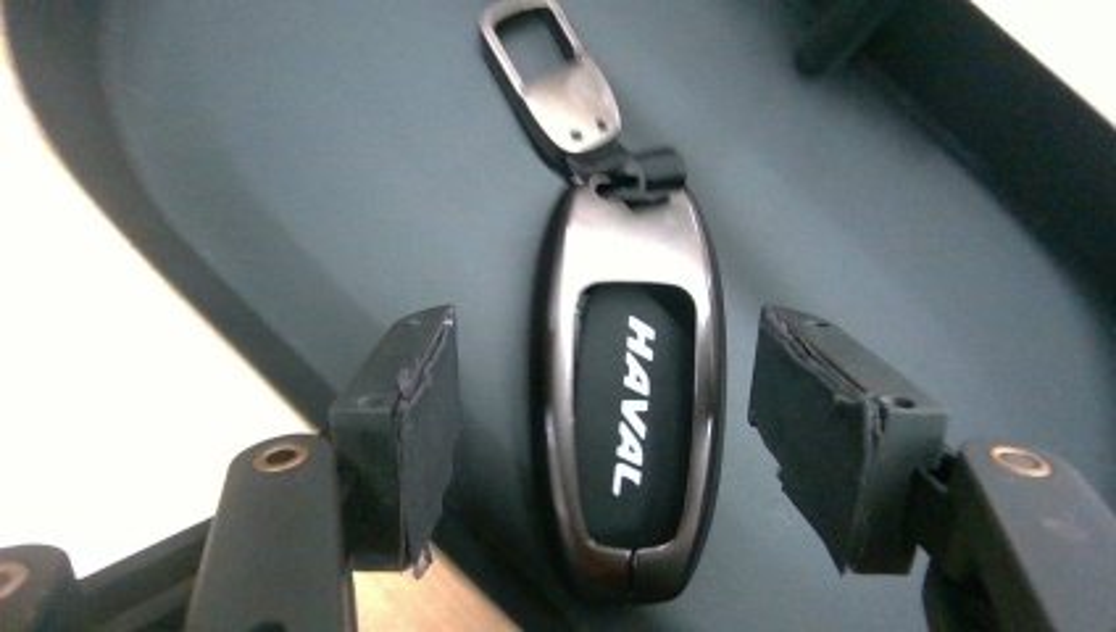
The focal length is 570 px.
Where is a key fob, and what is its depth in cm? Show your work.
Pixel: (633, 335)
Endpoints: (543, 392), (722, 392)
Apparent size = 722 - 543 = 179 px
Actual size ~ 3.2 cm
Distance from the camera = focal length * actual size / apparent size = 570 * 3.2 / 179 = 10.2 cm
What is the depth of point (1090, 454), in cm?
14.1
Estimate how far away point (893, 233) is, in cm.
14.4
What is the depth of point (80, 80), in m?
0.128
